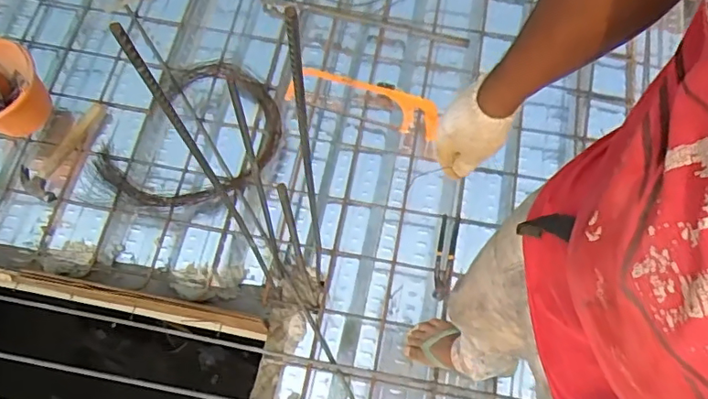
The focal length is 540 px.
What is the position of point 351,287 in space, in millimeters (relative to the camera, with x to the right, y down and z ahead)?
(-6, 232, 1426)

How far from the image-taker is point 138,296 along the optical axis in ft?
4.54

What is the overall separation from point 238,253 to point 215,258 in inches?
2.48

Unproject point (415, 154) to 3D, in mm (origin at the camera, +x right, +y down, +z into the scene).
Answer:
(175, -128, 1537)

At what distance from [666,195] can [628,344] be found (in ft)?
0.30

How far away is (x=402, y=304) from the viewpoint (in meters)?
1.42

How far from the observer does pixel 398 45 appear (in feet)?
5.47

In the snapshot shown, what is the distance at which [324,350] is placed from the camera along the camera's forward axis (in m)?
1.34

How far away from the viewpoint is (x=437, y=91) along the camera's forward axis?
1.73 m

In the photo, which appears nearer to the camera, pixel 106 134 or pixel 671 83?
pixel 671 83

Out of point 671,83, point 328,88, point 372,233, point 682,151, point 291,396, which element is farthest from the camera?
point 328,88

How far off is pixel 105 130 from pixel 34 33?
48.7cm

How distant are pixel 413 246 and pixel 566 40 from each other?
1.05m

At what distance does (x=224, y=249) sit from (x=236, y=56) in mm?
632

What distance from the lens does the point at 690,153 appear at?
0.901 ft

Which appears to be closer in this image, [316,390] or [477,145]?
[477,145]

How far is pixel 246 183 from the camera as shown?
4.867 feet

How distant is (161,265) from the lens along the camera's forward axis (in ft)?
4.88

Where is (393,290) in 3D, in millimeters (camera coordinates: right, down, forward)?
(106, 241, 1438)

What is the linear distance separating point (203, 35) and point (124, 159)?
498mm

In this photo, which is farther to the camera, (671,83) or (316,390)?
(316,390)

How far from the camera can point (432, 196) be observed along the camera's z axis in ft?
4.98

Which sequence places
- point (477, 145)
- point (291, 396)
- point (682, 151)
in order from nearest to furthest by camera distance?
point (682, 151)
point (477, 145)
point (291, 396)
